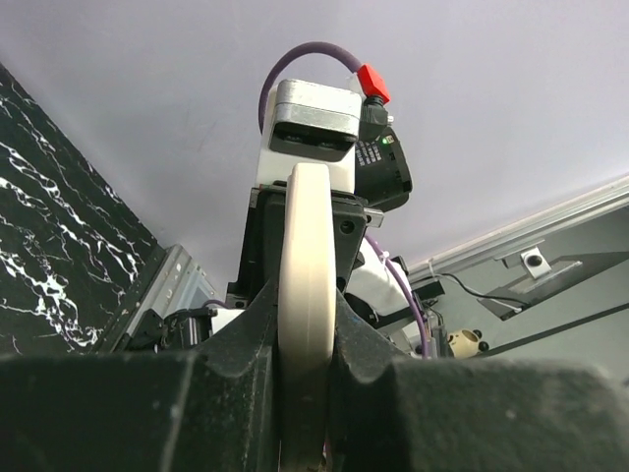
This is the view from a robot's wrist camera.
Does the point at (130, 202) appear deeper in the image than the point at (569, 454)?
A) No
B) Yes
B

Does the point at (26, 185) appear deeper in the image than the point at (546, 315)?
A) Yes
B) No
B

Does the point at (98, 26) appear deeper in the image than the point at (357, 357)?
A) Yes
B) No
A

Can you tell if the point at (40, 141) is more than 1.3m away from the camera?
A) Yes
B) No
B

